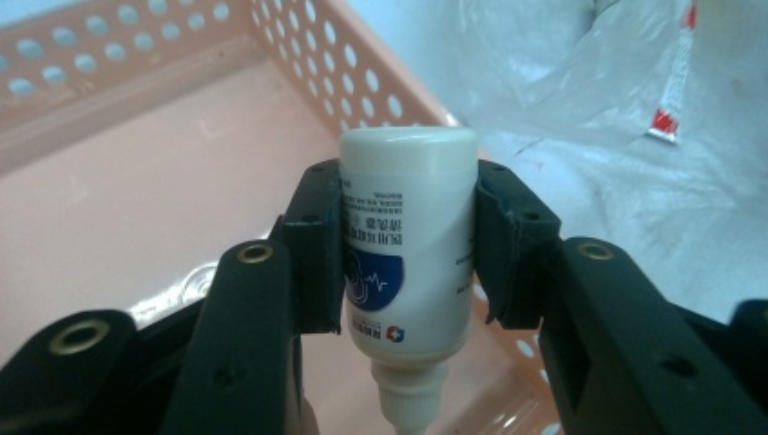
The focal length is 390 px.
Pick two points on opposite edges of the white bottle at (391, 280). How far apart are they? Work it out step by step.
Physical size ≈ 3.0 cm
Endpoints: (348, 280), (470, 280)
Size in the image = 470 − 348 = 122 px
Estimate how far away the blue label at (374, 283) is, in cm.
9.8
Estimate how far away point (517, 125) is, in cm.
24.0
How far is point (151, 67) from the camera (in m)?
0.220
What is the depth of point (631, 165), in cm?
23.7
